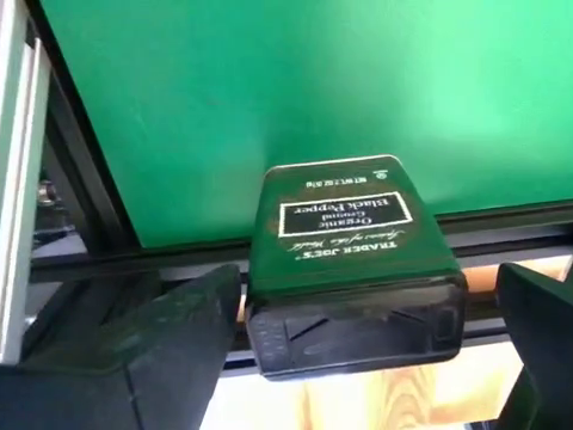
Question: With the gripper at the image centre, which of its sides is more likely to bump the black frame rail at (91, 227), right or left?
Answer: left

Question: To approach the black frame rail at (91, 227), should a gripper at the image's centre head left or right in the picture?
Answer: left

